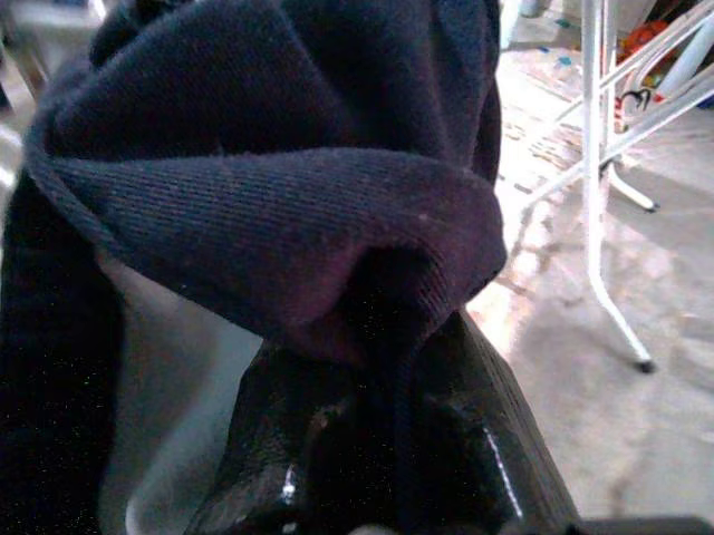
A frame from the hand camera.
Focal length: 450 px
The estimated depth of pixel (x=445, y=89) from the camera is 7.0 centimetres.
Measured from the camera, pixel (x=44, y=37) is 53.8 centimetres away.
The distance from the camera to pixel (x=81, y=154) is 6.2 centimetres.
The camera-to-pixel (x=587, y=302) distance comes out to 103.6 centimetres.
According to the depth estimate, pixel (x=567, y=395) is 88.7 centimetres from the camera.
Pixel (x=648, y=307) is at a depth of 103.9 centimetres.
